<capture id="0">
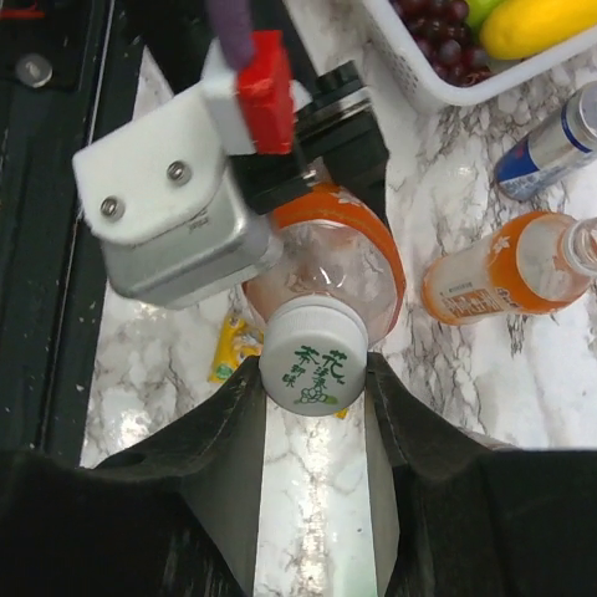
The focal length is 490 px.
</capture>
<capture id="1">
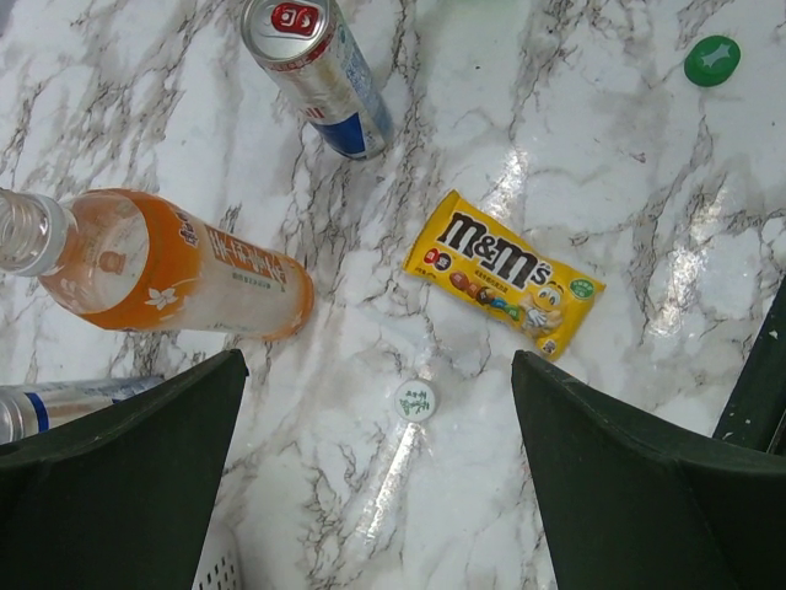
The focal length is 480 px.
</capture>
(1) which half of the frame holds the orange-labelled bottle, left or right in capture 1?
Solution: Left.
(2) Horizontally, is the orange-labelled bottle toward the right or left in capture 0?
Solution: Right.
